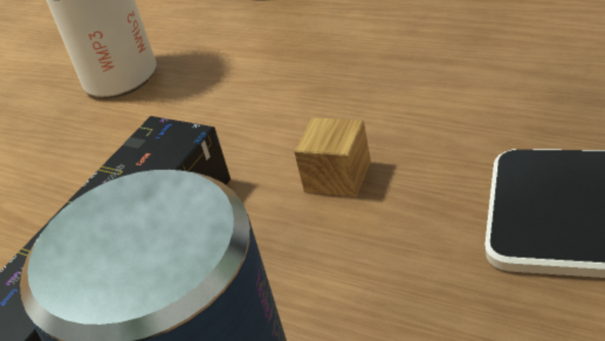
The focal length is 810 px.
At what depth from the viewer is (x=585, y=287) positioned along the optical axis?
34.3 centimetres

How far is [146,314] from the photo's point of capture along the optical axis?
222 millimetres

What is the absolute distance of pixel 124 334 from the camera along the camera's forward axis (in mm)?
221

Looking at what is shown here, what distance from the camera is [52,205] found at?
1.476 ft

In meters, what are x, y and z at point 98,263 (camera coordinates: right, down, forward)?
(-0.061, 0.028, 0.241)

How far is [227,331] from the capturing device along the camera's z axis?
0.777 feet

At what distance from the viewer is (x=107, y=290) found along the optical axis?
0.232 metres

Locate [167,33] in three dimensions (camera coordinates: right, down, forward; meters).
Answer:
(-0.099, -0.100, 0.583)

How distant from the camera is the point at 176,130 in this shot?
1.369 ft

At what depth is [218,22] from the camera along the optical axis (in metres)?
0.580

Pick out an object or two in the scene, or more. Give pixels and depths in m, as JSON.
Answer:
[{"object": "can", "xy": [162, 307], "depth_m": 0.223}, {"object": "block", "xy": [332, 156], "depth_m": 0.395}]
